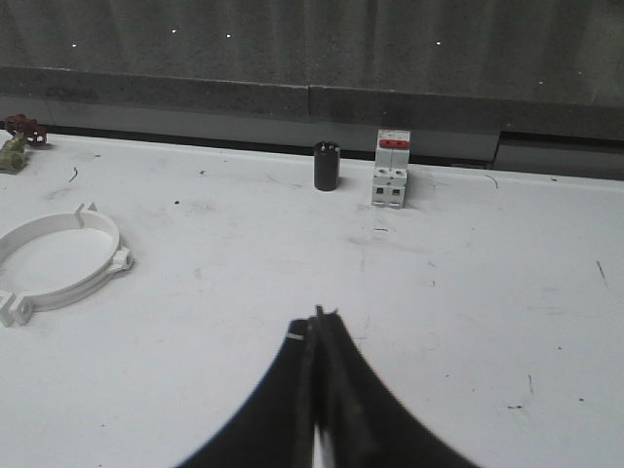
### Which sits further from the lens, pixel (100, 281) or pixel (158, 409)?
Pixel (100, 281).

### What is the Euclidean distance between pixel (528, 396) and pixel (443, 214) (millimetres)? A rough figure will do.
Approx. 218 millimetres.

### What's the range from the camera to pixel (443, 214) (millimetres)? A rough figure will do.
Approx. 528 millimetres.

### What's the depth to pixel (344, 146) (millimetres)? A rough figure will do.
Approx. 619 millimetres.

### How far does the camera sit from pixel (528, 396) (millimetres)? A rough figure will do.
Approx. 361 millimetres.

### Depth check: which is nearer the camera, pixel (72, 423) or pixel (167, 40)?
Pixel (72, 423).

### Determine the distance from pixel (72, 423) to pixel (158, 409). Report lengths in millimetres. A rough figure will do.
Approx. 60 millimetres.

